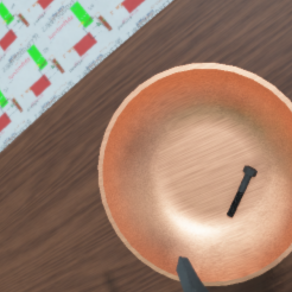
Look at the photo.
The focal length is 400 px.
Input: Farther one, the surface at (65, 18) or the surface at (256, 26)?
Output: The more distant is the surface at (65, 18).
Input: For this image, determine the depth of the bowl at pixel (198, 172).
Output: Its depth is about 25.4 cm.
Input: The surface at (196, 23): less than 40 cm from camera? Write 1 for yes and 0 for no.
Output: 1
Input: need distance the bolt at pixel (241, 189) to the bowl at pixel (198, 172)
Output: It comes to 3.0 cm.
